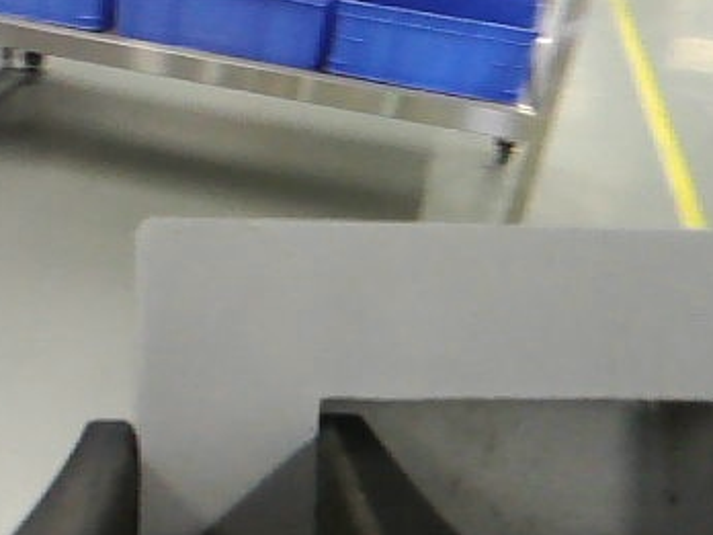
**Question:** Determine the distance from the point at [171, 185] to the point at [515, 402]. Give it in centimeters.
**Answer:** approx. 238.0 centimeters

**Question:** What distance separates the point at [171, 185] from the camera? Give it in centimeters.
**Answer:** approx. 245.8 centimeters

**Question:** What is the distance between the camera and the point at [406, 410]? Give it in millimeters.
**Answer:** approx. 132 millimeters

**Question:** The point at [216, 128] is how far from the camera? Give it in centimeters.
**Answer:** approx. 280.5 centimeters

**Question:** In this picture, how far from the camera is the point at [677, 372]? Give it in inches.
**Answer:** approx. 5.0 inches

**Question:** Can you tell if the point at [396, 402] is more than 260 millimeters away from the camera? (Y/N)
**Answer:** N

